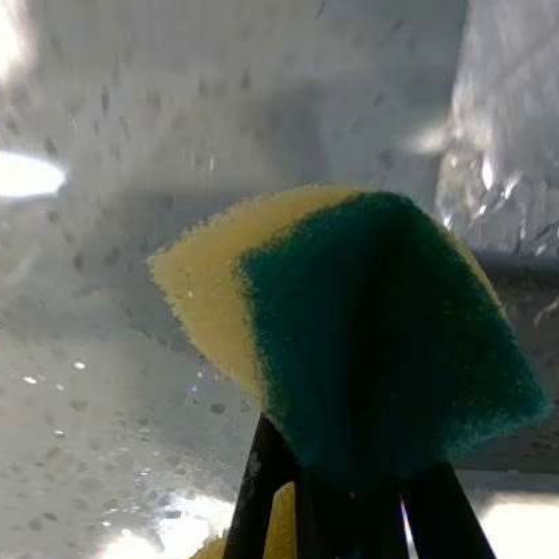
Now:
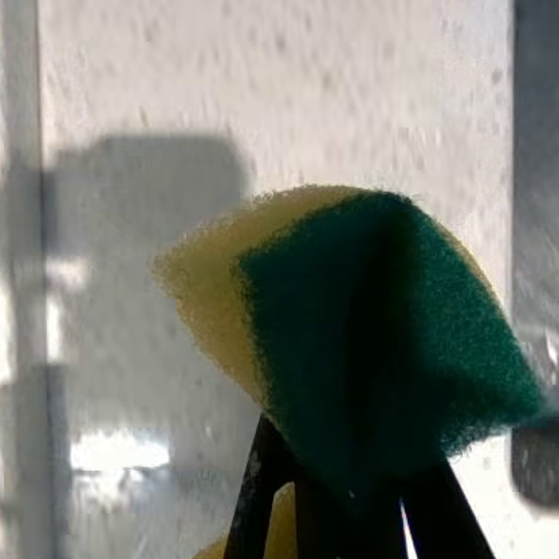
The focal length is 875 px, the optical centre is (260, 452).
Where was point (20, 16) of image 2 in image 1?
out of view
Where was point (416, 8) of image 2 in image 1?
out of view
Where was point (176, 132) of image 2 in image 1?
out of view
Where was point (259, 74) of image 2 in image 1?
out of view
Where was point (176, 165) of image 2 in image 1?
out of view
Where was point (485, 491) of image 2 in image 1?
hidden
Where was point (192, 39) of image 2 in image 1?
out of view
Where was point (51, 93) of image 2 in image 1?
out of view
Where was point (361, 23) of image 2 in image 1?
out of view
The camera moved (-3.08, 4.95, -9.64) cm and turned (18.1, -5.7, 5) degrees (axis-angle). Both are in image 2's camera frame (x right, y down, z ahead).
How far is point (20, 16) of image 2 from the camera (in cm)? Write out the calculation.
Same point in image 1: out of view, so can't triangulate
Depth: about 26.7 cm
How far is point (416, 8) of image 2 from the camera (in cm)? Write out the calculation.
Same point in image 1: out of view, so can't triangulate
Depth: about 28.7 cm
